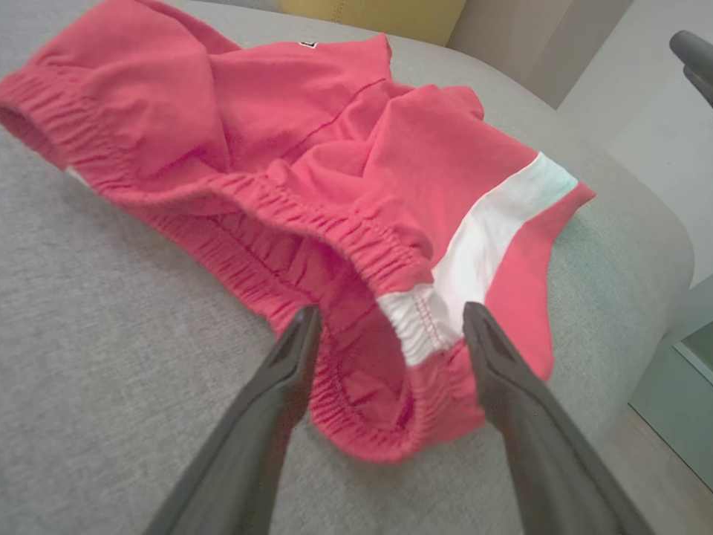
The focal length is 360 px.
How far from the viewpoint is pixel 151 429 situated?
0.352 feet

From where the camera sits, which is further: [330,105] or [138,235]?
[330,105]

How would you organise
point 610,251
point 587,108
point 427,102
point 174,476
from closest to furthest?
1. point 174,476
2. point 427,102
3. point 610,251
4. point 587,108

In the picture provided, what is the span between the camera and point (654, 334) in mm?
261

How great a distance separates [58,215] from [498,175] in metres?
0.218

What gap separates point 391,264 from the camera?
10.1 centimetres

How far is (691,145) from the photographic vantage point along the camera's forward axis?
66.3 centimetres

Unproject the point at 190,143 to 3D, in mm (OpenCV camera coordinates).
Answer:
(-62, -47, 143)

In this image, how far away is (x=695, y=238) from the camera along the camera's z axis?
0.685m

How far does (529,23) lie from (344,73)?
0.626 m

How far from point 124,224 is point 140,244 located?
0.037 ft

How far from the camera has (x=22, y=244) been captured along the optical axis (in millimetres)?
126

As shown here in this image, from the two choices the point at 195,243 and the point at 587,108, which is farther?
the point at 587,108

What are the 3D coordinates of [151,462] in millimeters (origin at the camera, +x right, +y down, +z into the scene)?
(-57, 55, 103)

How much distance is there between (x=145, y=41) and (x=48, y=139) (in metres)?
0.054

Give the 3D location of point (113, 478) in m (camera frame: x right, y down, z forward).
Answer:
(-0.065, 0.057, 0.098)

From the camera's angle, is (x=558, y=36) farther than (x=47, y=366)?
Yes

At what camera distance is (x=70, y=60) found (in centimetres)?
13.4

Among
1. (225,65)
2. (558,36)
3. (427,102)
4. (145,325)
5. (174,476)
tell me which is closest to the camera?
(174,476)

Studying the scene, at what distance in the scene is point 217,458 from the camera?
6.2 centimetres

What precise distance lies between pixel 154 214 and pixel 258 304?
4.8cm

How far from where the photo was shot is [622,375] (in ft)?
0.706

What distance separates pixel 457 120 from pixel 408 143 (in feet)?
0.123
